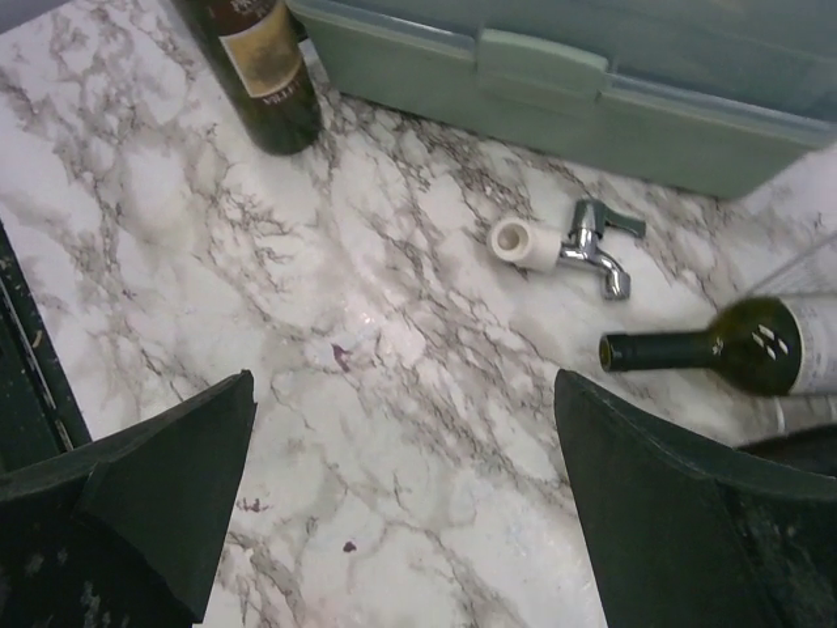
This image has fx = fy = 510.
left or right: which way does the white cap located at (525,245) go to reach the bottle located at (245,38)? Left
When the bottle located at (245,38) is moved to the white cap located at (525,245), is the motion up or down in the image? Down
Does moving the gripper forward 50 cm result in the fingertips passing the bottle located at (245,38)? Yes
